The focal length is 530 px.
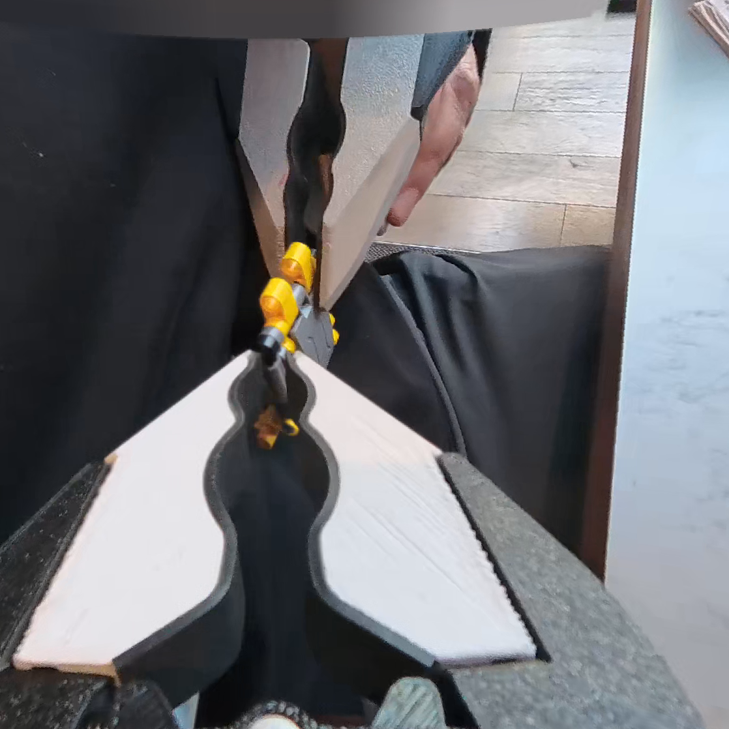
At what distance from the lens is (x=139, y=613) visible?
0.062 m

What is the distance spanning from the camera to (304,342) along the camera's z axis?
168 millimetres

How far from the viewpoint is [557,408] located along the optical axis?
321 mm

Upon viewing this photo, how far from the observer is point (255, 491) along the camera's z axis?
7.07 inches

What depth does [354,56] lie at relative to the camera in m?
0.184

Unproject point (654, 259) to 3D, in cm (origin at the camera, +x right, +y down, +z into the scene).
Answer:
(13.0, -4.6, 27.6)

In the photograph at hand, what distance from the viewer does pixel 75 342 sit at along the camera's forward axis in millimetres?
126

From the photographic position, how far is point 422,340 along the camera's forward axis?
0.346m

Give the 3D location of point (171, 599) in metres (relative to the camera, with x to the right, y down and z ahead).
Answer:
(-0.026, 0.031, 0.064)

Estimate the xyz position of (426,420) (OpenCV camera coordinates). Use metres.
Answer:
(0.030, 0.031, 0.287)

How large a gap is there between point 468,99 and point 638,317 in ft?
0.394

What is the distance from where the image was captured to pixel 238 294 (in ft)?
0.609

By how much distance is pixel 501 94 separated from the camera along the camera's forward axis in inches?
59.70
